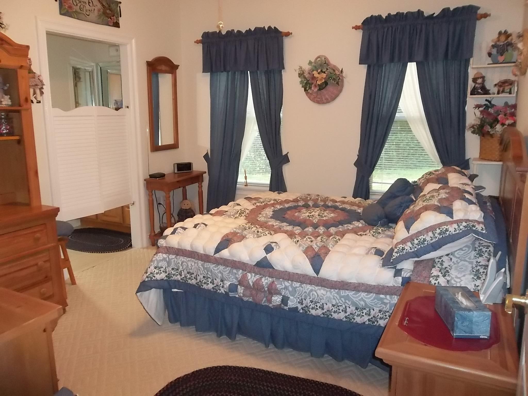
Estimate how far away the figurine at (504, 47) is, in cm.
323.5
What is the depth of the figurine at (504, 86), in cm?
327.2
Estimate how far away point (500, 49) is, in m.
3.200
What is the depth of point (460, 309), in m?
1.574
